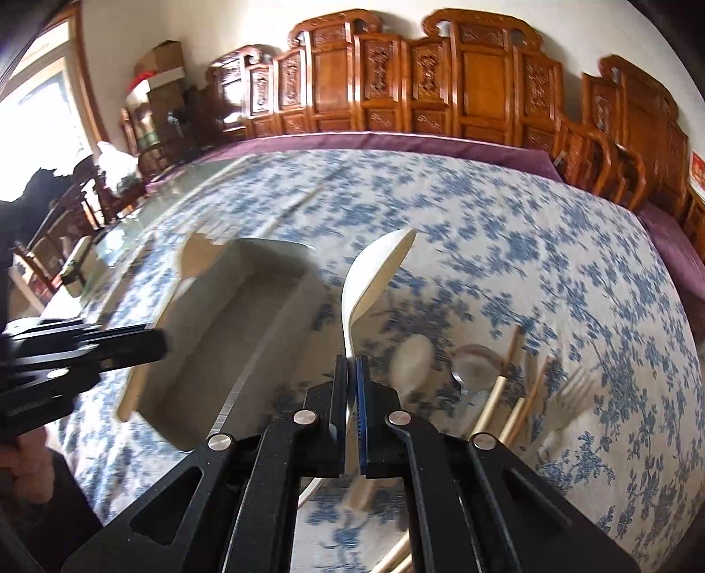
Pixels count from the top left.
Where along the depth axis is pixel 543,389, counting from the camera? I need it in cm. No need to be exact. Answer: That's 18 cm.
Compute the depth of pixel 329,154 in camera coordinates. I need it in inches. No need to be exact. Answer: Somewhere near 23 in.
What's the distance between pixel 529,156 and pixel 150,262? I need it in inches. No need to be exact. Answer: Approximately 47 in.
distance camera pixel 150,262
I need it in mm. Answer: About 385 mm from the camera.
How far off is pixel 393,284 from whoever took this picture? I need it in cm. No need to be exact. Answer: Pixel 393,284 sits about 28 cm away.
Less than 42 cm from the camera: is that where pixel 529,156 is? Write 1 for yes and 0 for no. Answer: 0
